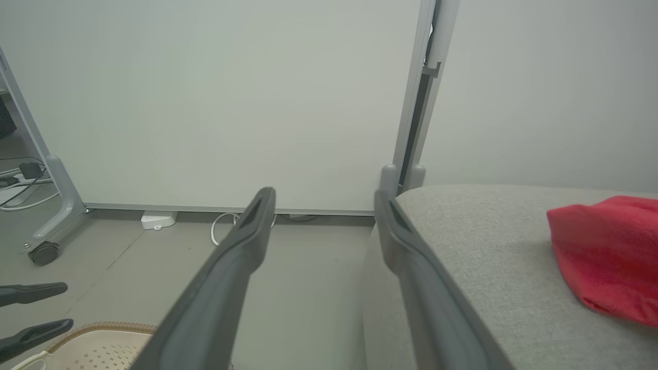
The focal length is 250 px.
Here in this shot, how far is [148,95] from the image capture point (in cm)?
59.7

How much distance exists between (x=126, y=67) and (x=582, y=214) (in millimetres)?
824

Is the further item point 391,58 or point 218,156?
point 218,156

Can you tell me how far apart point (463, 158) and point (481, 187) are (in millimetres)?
315

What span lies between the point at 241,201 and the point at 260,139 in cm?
21.4

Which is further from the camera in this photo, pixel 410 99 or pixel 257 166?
pixel 257 166

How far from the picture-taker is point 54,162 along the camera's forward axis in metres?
0.682

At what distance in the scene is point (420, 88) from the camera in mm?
597

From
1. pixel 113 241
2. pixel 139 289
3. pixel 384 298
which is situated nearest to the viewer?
pixel 384 298

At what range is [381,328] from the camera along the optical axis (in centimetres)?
31.0

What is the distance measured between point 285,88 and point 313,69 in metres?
0.080

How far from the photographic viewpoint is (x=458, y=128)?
638 mm

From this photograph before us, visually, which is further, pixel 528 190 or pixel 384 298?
pixel 528 190

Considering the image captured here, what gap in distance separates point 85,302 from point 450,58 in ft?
3.337

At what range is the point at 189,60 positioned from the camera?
1.837ft

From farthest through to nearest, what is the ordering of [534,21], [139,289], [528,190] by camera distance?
[139,289] → [534,21] → [528,190]

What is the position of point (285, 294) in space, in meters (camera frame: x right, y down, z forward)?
(-0.101, 0.272, 0.613)

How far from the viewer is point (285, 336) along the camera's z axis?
1.727ft

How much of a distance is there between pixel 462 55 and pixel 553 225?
46.5 centimetres

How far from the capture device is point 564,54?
542mm

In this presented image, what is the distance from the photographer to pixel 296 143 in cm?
66.2

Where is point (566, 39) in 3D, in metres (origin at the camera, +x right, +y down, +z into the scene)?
(0.534, -0.319, 0.526)

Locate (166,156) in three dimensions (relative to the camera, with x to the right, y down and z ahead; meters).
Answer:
(-0.438, -0.070, 0.682)
